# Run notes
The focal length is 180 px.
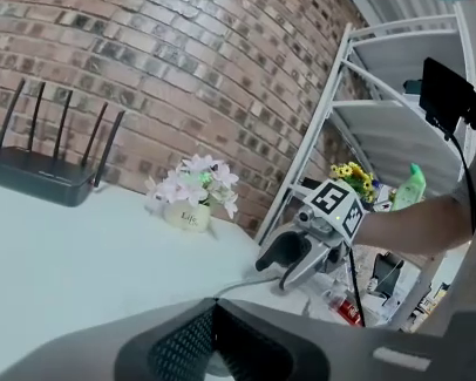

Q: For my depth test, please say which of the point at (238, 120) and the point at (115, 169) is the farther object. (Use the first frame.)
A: The point at (238, 120)
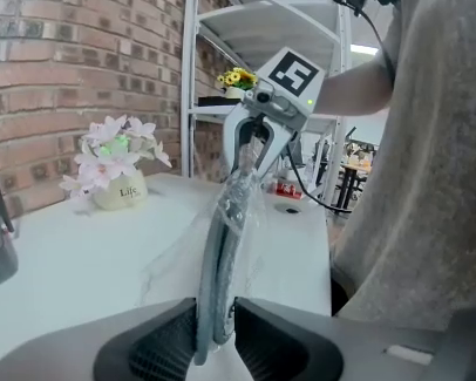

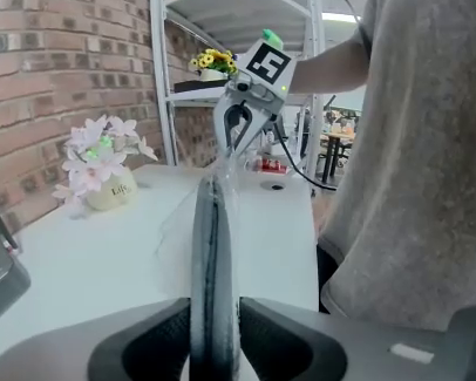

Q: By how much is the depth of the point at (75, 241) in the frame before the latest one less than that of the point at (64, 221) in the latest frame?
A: 6.8 centimeters
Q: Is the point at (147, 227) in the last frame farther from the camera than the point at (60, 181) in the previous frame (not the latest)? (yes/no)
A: No
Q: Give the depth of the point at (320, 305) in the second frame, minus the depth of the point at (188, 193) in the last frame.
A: -24.0 centimeters
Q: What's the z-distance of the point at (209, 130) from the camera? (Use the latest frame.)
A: ~119.8 centimeters
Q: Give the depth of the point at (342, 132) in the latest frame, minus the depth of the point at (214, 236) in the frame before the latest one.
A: 257.3 centimeters
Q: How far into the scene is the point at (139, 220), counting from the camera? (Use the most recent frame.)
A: ~30.6 centimeters
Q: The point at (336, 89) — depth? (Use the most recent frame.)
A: ~32.2 centimeters
